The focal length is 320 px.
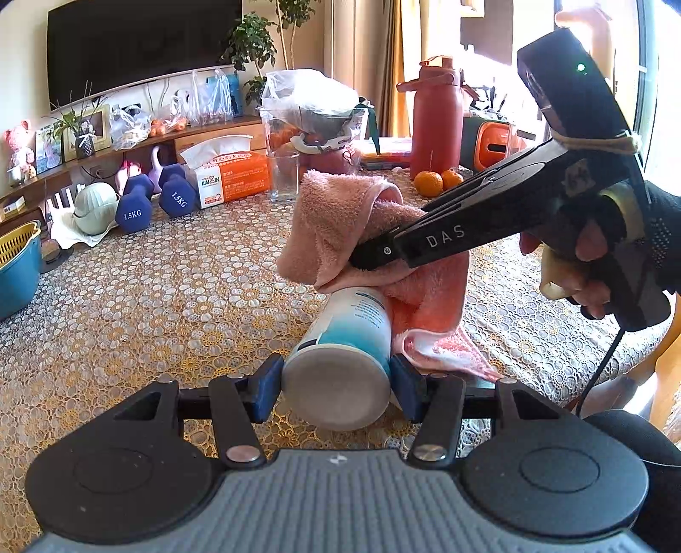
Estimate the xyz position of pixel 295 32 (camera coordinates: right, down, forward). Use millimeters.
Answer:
(-238, -1435, 1397)

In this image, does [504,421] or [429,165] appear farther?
[429,165]

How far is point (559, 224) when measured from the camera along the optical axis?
0.113 m

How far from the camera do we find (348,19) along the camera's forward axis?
1.286 m

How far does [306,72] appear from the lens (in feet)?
1.512

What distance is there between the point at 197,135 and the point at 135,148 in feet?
1.085

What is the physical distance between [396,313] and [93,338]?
0.936 feet

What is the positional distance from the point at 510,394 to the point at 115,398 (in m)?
0.262

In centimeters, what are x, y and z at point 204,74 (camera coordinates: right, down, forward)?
(-74.9, -118.3, 140.0)

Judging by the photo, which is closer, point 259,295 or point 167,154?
point 259,295

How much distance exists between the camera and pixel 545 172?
0.329 feet

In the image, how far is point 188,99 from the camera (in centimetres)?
143.5

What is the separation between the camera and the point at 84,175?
4.329ft

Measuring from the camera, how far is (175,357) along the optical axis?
23.7 centimetres

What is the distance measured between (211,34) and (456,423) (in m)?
1.984

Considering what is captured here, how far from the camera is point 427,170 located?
1.867 ft

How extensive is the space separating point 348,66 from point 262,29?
52.6cm

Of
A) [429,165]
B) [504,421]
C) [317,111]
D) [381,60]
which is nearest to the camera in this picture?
[504,421]

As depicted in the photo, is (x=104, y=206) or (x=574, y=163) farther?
(x=104, y=206)

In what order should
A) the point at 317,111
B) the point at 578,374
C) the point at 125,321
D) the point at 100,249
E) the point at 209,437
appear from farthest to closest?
1. the point at 317,111
2. the point at 100,249
3. the point at 125,321
4. the point at 578,374
5. the point at 209,437

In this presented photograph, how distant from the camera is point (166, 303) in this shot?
29.5 centimetres

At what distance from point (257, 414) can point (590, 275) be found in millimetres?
164

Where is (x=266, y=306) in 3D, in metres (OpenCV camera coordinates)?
(-0.066, 0.021, 0.294)
